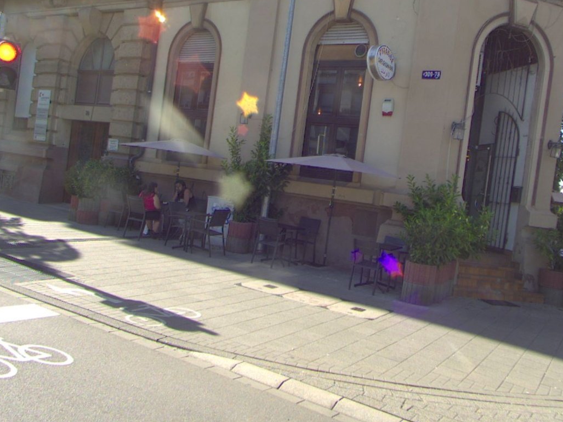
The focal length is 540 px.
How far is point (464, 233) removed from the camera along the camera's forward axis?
8956 millimetres

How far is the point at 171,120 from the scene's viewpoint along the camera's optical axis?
13.9 meters

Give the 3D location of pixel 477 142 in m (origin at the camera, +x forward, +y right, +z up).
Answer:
(12.03, 4.43, 1.48)

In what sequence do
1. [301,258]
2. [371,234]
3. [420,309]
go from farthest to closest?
[301,258], [371,234], [420,309]

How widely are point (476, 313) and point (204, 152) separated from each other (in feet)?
23.1

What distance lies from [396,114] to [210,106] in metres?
4.74

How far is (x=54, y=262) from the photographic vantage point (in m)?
8.33

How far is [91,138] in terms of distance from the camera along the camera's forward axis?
16280 millimetres

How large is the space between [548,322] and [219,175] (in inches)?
293

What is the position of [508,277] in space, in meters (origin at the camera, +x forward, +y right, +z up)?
(10.42, 4.42, -1.23)

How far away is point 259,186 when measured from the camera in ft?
37.0

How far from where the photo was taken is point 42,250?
9.12 meters

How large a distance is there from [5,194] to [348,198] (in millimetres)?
12105

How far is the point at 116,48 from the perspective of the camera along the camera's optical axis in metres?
14.9

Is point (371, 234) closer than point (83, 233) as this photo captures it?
Yes

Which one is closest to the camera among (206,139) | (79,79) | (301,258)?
(301,258)

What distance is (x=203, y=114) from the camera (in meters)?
13.3

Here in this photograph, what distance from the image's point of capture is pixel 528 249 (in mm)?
10281

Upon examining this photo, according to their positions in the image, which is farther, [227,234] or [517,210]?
[227,234]

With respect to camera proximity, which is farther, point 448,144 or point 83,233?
point 83,233

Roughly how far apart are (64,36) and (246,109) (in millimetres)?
7364

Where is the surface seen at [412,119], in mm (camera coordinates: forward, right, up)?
(10074, 2477, 1657)

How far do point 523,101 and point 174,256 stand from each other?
747 centimetres
